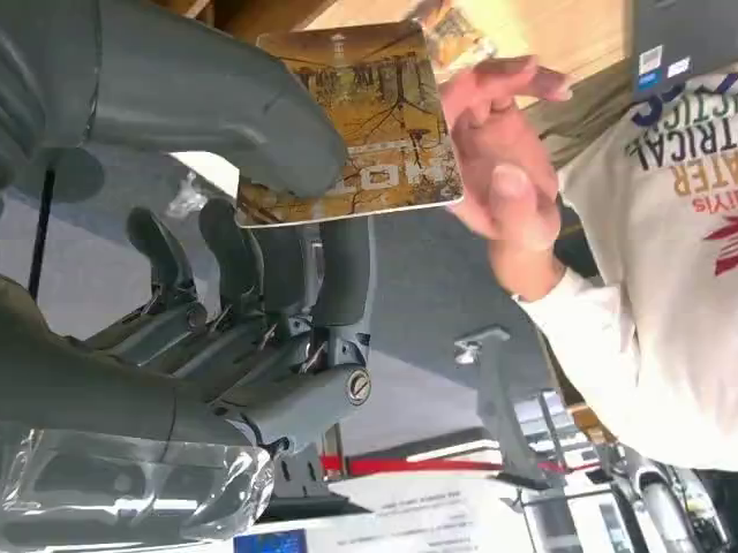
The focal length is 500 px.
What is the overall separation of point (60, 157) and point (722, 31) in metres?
1.480

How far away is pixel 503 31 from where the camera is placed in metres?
0.380

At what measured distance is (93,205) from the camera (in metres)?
1.521

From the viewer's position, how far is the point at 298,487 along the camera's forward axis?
45.08 inches

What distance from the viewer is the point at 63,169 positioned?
4.517ft

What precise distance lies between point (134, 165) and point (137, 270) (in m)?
0.546

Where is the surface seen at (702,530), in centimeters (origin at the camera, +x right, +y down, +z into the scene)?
(98.8, 75.7, 153.0)

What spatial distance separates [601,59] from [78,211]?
1.566 meters

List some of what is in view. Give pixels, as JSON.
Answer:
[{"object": "yellow printed card", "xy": [369, 127]}]

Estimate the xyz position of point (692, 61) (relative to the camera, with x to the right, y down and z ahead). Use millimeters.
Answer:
(272, -181, 437)

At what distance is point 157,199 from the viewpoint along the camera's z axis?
1.566 meters

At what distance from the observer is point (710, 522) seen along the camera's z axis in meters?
1.532

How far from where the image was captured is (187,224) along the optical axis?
5.399 ft

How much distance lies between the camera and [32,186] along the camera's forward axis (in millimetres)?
1391
